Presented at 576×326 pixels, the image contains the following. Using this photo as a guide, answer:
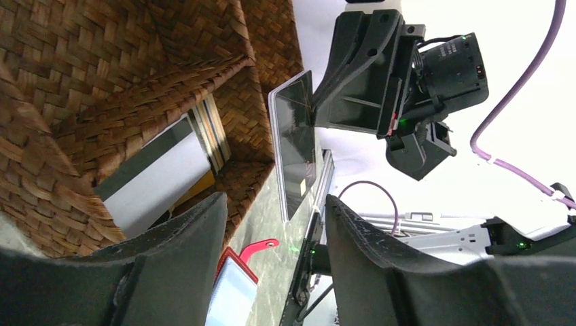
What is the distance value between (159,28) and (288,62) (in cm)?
14.0

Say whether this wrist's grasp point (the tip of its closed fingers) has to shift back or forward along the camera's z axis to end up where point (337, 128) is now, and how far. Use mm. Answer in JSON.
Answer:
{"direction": "forward", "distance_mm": 74}

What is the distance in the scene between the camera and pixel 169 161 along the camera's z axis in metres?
0.21

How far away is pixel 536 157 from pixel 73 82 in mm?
813

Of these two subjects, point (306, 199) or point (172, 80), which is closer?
point (172, 80)

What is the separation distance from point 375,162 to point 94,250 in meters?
0.72

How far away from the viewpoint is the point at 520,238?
41.3 centimetres

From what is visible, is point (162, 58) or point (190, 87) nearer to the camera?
point (190, 87)

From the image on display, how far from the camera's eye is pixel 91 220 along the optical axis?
0.387ft

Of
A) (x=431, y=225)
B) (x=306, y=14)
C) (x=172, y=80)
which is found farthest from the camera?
(x=431, y=225)

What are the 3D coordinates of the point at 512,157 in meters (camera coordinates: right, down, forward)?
(0.501, -0.016, 0.645)

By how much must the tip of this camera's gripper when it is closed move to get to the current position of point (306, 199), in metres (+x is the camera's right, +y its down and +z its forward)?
(0.046, 0.055, 0.469)

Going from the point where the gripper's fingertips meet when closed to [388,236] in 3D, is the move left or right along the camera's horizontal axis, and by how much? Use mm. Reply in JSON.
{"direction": "right", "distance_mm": 38}

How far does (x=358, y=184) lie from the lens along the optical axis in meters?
0.85

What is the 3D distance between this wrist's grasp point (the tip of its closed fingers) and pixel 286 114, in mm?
51

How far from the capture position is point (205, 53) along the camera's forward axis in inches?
9.11

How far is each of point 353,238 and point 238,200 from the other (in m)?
0.15

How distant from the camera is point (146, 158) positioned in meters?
0.19

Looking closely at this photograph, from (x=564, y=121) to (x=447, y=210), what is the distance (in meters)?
0.39

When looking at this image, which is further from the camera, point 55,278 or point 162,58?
point 162,58

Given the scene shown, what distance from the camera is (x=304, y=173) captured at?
0.21m

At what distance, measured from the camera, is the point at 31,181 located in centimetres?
11.1

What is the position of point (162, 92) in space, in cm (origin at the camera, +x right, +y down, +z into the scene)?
(-7.9, -4.6, 18.5)

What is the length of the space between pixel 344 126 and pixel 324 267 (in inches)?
17.65

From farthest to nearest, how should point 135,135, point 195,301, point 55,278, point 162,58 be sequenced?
point 162,58, point 135,135, point 195,301, point 55,278

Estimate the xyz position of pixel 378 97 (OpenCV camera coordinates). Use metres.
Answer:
(0.078, -0.058, 0.250)

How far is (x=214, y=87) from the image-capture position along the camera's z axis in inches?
6.96
